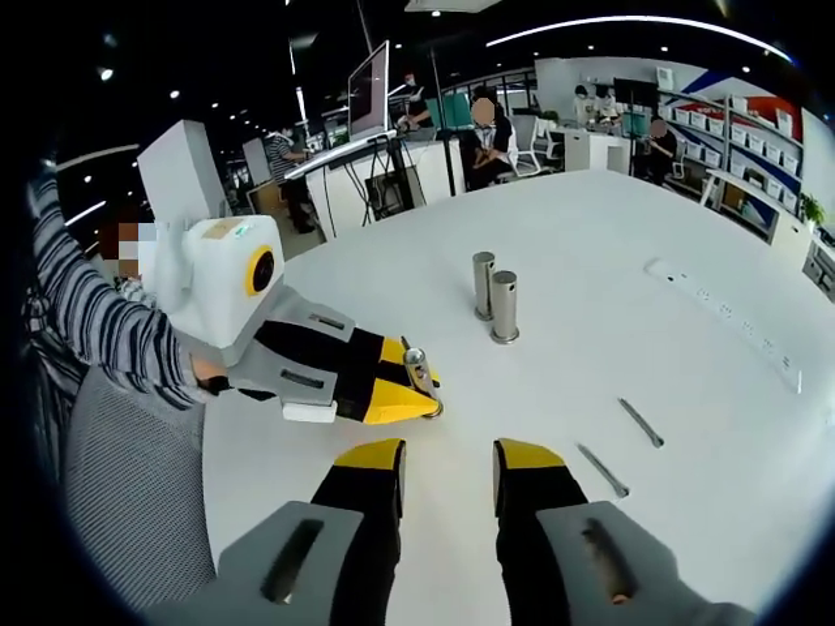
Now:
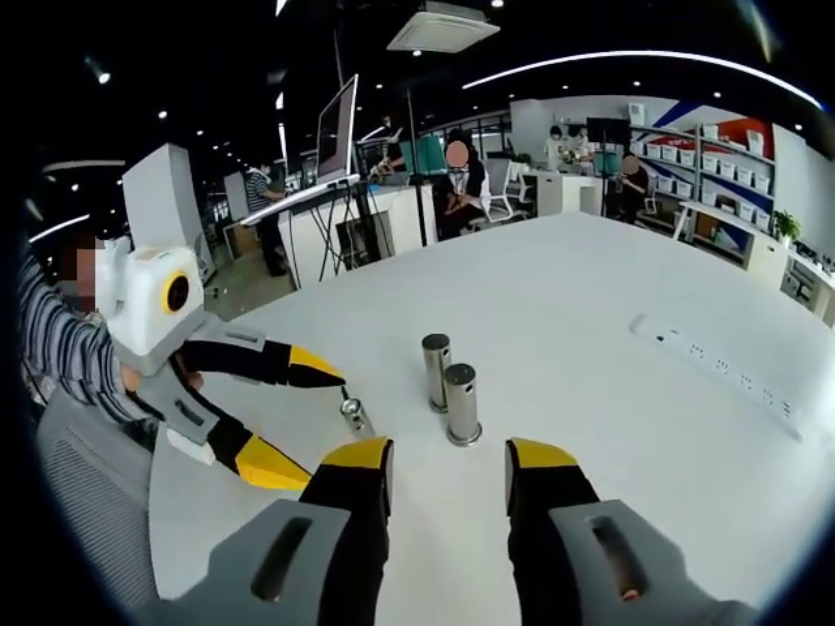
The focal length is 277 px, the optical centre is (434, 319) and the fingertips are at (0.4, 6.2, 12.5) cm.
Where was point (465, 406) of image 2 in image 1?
[508, 303]
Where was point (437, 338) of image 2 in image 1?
[484, 255]
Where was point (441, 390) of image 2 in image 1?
[486, 299]
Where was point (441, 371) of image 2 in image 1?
[487, 279]
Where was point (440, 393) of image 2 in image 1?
[485, 302]
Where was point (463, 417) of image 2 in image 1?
[505, 314]
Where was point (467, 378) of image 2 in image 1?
[510, 280]
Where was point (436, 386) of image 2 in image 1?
[482, 296]
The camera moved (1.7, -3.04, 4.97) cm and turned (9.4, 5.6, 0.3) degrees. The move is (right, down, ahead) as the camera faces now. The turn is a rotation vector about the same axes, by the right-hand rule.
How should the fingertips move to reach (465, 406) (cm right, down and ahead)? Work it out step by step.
In image 1: (508, 303)
Lens distortion: small
With the camera's turn undone = (508, 303) rotated by (-9.4, -5.6, -0.3) degrees = (480, 348)
Shift in y = 348 - 406 = -58 px
Pixels from centre = 348 - 319 = 29 px
Depth = (focal length * move down - pixels from centre * move ahead) / shift = (277 * (-3.04) - 29 * 4.97) / (-58) = (-842.08 - 144.13) / (-58) = -986.21 / (-58) = 17.0 cm
Right of the camera ~ 2.0 cm
Down from the camera ~ 5.6 cm
From the fingertips = (right, down, depth) - fingertips = (2.0, 5.6, 17.0) - (0.4, 6.2, 12.5) = (1.6, -0.6, 4.5) cm
Would closing now pinch that exact spot? no
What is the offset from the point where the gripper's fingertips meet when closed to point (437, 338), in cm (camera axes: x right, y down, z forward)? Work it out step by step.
In image 1: (484, 255)
Lens distortion: too large to triangulate
Depth by eye ~ 19.4 cm
Right of the camera = (x - centre x) * depth / focal length = (437 - 434) * 19.4 / 277 = 0.2 cm
Down from the camera = (y - centre y) * depth / focal length = (338 - 319) * 19.4 / 277 = 1.3 cm
From the fingertips = (right, down, depth) - fingertips = (0.2, 1.3, 19.4) - (0.4, 6.2, 12.5) = (-0.2, -4.9, 6.9) cm
Would closing now pinch that exact spot? no
